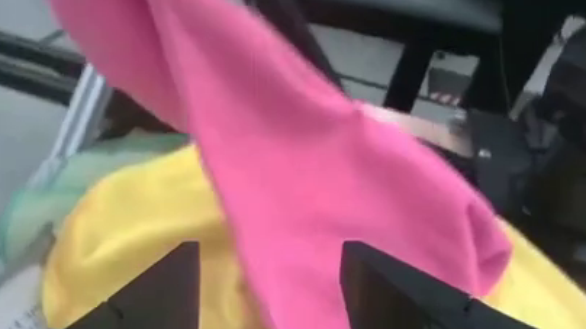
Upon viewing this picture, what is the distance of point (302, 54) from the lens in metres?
0.349

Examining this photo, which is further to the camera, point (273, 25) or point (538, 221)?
point (538, 221)

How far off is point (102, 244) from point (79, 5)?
0.452ft

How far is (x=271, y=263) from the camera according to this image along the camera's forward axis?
21.4 centimetres

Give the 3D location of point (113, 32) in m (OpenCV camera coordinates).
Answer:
(-0.068, -0.050, 0.172)

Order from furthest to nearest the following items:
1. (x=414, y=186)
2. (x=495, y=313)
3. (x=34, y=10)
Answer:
1. (x=34, y=10)
2. (x=414, y=186)
3. (x=495, y=313)

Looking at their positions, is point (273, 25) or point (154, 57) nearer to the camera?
point (154, 57)

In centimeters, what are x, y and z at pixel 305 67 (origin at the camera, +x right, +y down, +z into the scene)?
(0.5, -4.4, 21.9)

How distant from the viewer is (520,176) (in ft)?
1.399

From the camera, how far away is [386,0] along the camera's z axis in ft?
2.309

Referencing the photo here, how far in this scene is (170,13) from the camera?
16.2cm

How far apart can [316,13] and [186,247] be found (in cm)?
66.6

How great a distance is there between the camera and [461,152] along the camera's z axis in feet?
1.563

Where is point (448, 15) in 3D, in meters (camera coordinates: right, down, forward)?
(0.215, -0.209, 0.700)

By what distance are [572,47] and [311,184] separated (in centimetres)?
20.7

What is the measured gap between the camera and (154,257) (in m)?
0.257

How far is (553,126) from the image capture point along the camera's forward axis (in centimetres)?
36.1

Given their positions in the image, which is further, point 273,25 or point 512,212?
point 512,212

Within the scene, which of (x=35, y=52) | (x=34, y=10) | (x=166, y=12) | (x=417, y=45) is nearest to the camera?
(x=166, y=12)

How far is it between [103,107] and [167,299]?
322mm

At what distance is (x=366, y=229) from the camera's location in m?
0.247

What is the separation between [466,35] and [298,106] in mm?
572

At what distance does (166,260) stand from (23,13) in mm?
2958
